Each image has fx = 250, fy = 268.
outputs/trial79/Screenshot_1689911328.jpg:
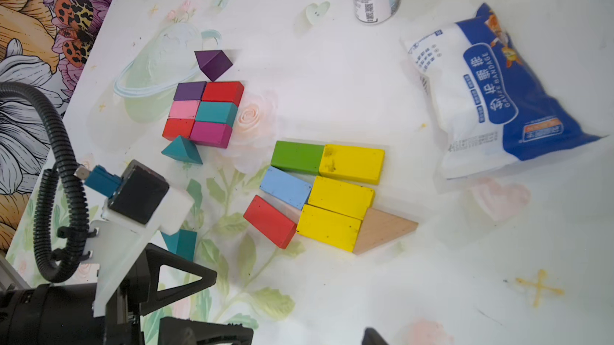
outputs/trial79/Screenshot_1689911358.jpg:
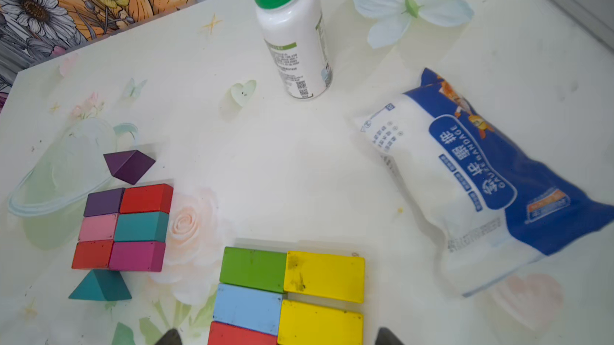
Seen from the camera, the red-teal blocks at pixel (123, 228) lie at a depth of 11 inches.
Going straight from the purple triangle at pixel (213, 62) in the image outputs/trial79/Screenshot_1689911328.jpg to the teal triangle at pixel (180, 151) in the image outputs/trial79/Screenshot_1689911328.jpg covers 5 inches.
